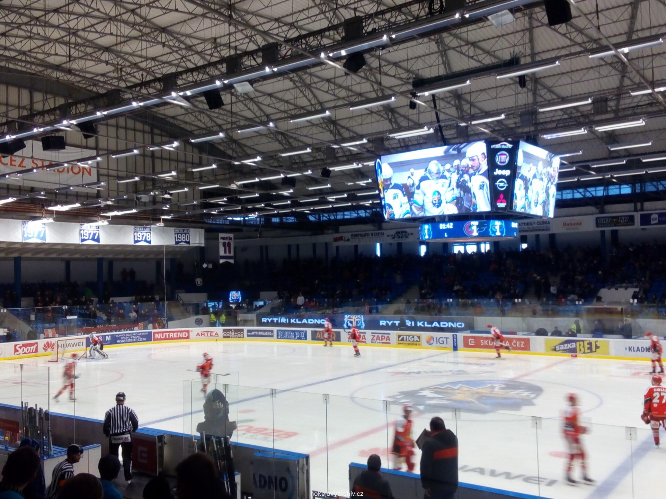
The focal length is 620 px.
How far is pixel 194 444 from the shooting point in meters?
8.55

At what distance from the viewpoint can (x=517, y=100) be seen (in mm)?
25952

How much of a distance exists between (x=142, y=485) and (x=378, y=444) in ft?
10.7

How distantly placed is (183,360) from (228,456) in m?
19.4

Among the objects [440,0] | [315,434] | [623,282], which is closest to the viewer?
[315,434]

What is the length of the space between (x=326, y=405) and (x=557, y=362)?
16.9 m

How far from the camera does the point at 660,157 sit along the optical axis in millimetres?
26067

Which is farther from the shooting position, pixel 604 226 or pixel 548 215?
pixel 604 226

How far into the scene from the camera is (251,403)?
346 inches

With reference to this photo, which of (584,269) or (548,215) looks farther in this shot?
(584,269)

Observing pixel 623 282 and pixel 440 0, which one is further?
pixel 623 282

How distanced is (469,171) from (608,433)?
11.2m

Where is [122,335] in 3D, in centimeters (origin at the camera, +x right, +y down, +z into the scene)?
(-1113, 454, 3314)

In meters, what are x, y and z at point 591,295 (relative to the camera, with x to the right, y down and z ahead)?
(13.72, 2.44, 33.16)

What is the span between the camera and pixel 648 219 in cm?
3455

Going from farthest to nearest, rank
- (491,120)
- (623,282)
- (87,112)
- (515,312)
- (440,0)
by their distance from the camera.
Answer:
(623,282), (515,312), (491,120), (87,112), (440,0)

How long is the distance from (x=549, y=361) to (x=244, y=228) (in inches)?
1296

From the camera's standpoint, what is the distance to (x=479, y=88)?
25.3m

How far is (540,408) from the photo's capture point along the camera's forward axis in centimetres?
1533

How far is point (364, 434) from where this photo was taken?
789cm

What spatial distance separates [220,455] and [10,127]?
18363 millimetres

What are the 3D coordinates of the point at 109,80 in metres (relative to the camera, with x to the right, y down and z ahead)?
(-10.26, -7.75, 28.70)

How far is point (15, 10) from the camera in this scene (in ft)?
69.6
